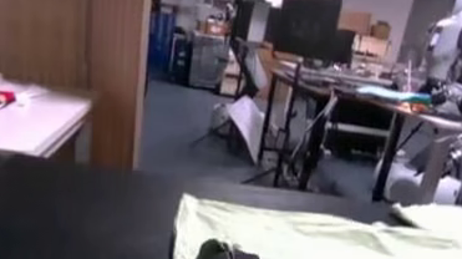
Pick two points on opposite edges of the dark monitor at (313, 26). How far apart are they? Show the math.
Actual size ~ 30.1 cm
Opposite edges: (281, 19), (336, 31)
Size in the image = sqrt((336 - 281)**2 + (31 - 19)**2) = 56 px
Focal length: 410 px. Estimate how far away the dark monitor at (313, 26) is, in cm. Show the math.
Depth = focal length * actual size / size in the image = 410 * 30.1 / 56 = 220.4 cm
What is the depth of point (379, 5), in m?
7.587
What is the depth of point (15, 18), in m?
1.258
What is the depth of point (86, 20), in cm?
132.8
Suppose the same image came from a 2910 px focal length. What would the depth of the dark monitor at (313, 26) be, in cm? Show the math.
Depth = focal length * actual size / size in the image = 2910 * 30.1 / 56 = 1564.1 cm
